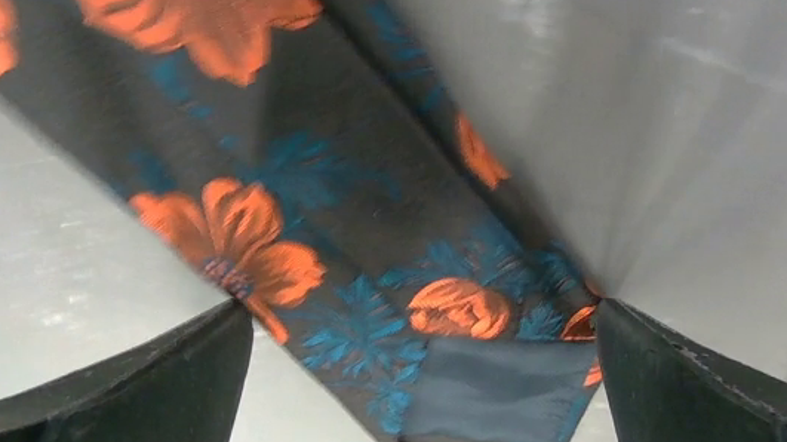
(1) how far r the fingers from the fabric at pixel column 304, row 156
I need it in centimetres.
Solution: 5.0 centimetres.
